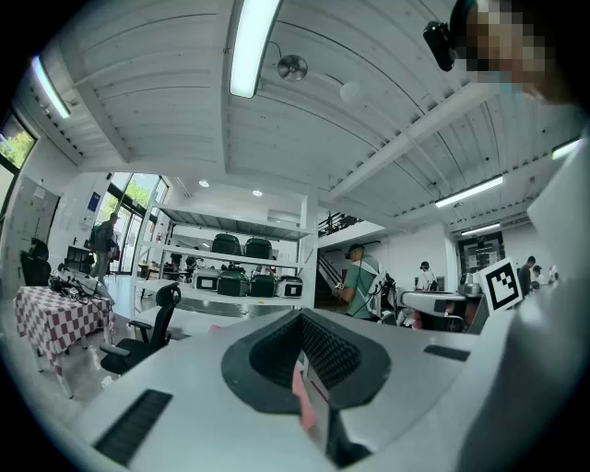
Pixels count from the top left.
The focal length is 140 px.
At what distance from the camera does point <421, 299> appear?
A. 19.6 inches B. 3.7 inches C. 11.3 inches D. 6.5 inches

D.

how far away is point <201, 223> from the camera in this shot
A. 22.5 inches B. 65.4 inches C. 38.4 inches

B.

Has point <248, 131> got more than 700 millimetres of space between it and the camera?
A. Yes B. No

A.

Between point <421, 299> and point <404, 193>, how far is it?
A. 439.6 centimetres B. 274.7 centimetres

B.

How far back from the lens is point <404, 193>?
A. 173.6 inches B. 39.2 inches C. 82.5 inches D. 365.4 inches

C.

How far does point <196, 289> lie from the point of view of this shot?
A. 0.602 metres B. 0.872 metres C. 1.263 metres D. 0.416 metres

C.

